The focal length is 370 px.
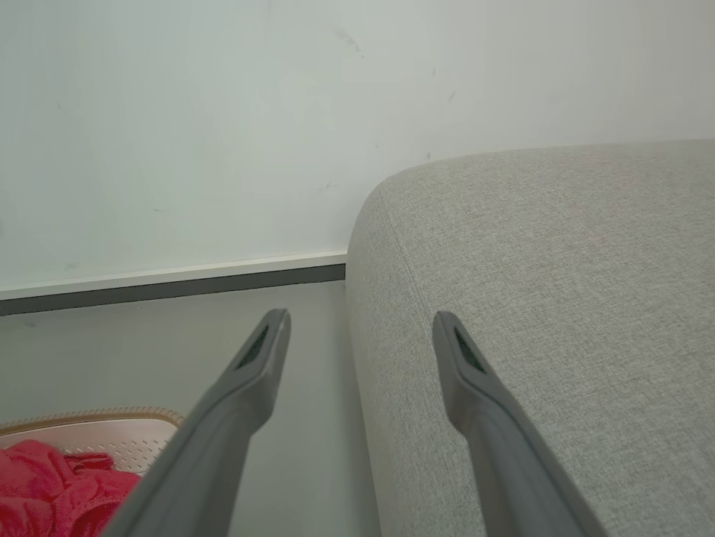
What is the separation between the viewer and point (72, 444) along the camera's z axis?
387 mm

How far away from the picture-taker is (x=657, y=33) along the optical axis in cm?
56.5

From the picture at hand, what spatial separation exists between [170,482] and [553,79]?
0.725 m

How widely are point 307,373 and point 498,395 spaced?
556 mm

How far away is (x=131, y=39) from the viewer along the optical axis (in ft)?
1.649

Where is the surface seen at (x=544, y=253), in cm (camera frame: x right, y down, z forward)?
(12.5, -1.0, 24.0)

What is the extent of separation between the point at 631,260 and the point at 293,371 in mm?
505

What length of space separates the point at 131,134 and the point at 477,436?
2.193ft

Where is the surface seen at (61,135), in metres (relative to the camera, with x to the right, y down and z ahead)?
(-0.452, -0.203, 0.558)

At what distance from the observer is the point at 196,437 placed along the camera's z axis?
6.4 cm

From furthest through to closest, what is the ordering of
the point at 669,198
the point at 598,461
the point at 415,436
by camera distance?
the point at 669,198 → the point at 415,436 → the point at 598,461

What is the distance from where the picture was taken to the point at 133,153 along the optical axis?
1.929ft

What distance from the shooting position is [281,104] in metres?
0.573

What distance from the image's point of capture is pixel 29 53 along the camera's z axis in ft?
1.616

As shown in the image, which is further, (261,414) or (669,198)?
(669,198)

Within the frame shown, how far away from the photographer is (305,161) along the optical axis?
62.8 centimetres

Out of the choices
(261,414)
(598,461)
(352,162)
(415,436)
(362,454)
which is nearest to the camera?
(261,414)

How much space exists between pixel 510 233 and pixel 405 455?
17.0 centimetres

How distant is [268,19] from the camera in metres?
0.510

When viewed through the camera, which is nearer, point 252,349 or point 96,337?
point 252,349

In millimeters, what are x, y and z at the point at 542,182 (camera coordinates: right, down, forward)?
(160, -75, 315)

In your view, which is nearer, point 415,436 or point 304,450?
point 415,436

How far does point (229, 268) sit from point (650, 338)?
0.679 metres
